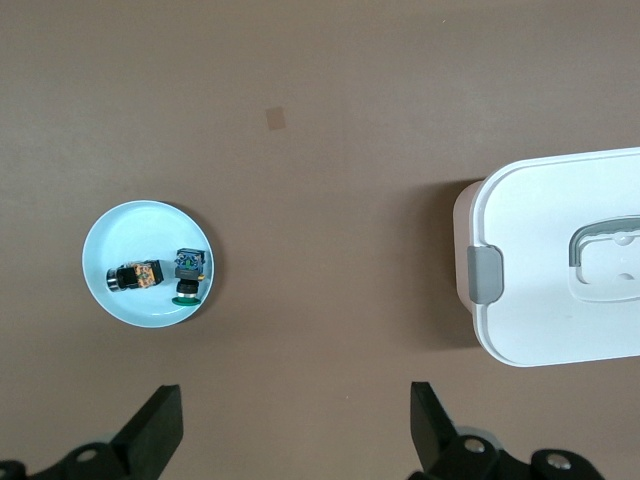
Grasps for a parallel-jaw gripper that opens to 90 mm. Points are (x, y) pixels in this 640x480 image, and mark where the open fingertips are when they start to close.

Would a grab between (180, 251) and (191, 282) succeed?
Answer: No

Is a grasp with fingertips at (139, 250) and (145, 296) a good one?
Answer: Yes

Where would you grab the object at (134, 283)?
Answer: [[135, 254], [142, 292]]

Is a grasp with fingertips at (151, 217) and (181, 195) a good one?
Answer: No

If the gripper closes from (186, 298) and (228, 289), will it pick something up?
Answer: No

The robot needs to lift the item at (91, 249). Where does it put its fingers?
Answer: [[172, 282], [221, 287]]

